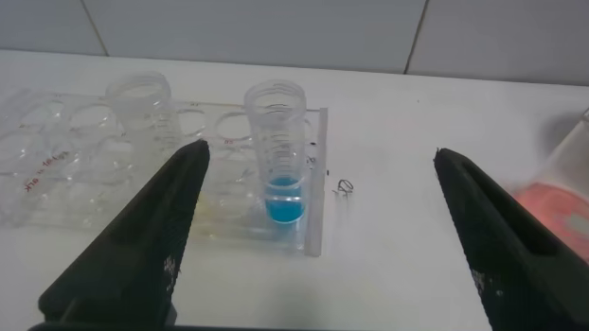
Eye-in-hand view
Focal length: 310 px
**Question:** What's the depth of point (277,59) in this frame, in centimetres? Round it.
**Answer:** Somewhere near 40 cm.

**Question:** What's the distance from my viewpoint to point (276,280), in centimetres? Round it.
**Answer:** It's roughly 21 cm from the lens.

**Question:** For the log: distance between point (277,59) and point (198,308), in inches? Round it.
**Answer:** Close to 12 in.

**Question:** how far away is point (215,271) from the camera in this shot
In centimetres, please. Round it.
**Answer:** The depth is 22 cm.

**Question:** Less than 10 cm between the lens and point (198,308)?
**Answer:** No

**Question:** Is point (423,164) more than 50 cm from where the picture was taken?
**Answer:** No

